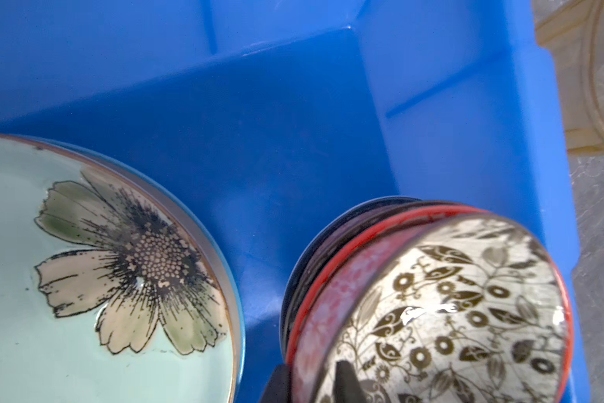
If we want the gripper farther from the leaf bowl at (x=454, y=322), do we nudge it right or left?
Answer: left
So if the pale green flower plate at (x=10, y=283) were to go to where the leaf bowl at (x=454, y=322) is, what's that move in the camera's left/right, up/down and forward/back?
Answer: right 20.6 cm / down 2.0 cm / forward 0.9 cm
